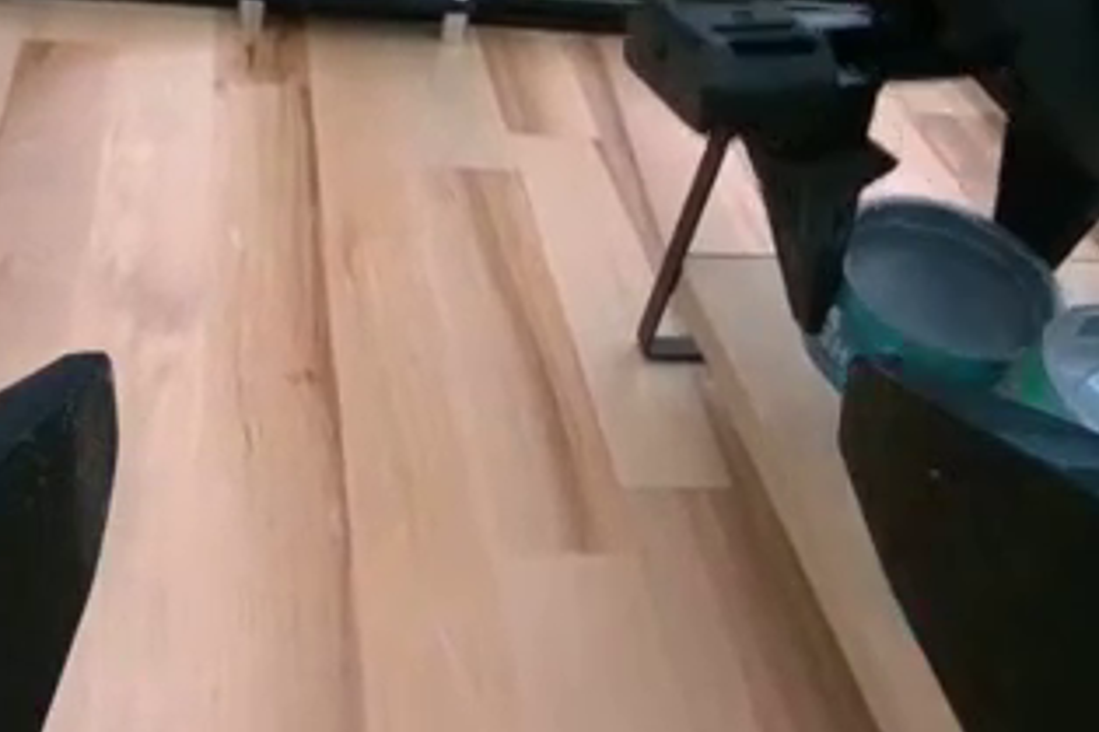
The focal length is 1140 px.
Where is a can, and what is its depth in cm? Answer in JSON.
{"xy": [946, 299], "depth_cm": 32.4}
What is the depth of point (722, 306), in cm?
39.3
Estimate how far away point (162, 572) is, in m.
0.33
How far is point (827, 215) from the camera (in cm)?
30.5
